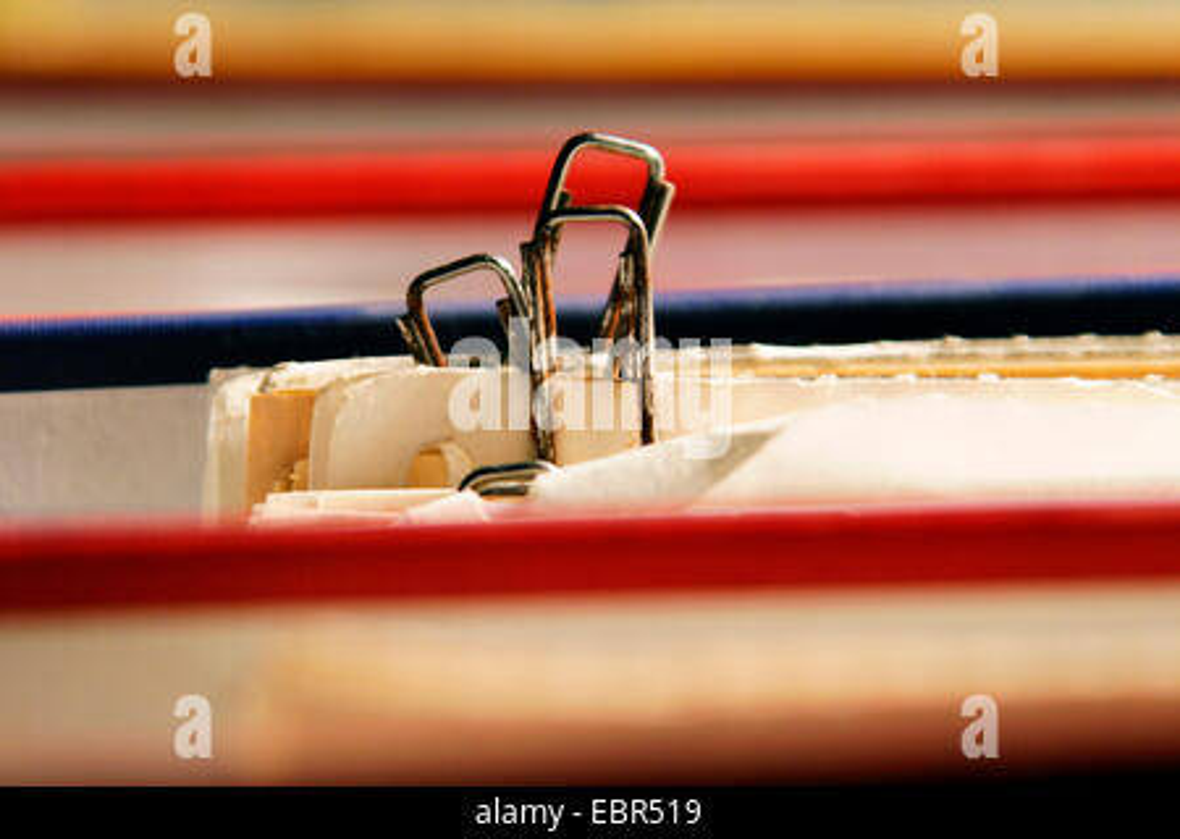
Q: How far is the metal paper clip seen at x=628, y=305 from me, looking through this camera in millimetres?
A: 137
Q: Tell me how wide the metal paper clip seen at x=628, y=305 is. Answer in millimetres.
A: 9
